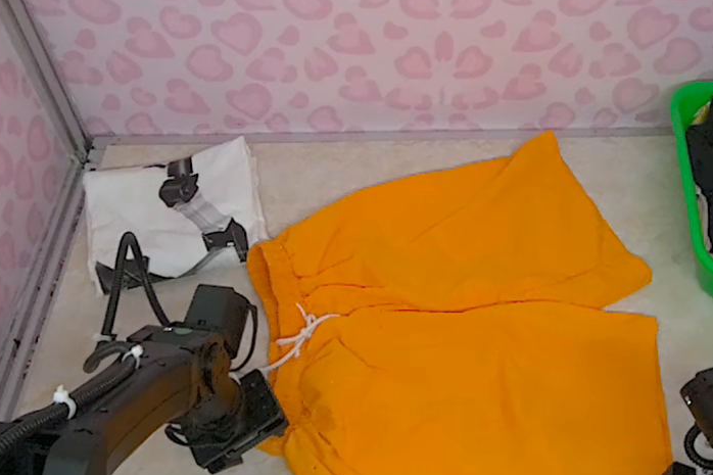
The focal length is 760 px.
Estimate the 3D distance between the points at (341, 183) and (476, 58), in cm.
28.0
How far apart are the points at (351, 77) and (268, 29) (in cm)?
14.8
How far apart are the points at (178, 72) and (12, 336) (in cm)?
44.7
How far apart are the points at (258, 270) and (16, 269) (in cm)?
36.9
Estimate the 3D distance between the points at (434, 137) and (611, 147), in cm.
28.5
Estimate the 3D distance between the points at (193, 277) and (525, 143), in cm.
54.3
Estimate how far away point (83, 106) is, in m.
1.218
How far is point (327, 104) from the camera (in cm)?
122.7
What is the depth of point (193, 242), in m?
1.065
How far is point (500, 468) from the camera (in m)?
0.898
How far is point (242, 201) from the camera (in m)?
1.123
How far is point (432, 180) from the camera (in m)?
1.181
